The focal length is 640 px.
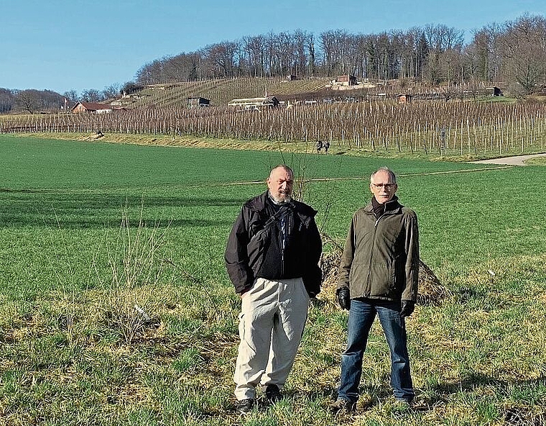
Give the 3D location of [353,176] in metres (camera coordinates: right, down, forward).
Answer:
(4.91, -2.20, 38.59)

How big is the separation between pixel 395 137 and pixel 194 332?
65652mm

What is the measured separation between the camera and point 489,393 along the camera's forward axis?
5137 millimetres

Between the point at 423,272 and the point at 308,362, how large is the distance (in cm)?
284

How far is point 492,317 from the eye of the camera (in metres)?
7.48

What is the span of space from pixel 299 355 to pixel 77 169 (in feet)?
136

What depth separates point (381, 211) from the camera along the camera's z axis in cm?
468

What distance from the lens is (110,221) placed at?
58.8ft

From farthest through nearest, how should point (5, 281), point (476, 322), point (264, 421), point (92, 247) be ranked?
point (92, 247) > point (5, 281) > point (476, 322) > point (264, 421)

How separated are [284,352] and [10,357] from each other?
270 cm

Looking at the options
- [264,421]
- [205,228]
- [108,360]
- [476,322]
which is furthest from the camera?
[205,228]

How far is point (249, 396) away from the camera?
4883 millimetres

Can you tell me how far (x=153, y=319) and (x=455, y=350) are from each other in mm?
3216

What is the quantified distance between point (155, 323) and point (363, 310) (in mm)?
2972

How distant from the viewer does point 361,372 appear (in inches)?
190

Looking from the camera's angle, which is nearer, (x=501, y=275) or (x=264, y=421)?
(x=264, y=421)

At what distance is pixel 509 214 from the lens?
1923 centimetres

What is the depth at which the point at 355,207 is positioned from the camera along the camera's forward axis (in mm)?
22094

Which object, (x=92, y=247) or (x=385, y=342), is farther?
(x=92, y=247)

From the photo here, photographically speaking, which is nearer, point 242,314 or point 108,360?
point 242,314

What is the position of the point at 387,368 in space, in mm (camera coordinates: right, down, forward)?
(1041, 1406, 5773)

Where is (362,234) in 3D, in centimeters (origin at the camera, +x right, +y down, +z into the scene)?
(67, 16, 474)

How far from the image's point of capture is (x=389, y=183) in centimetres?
462
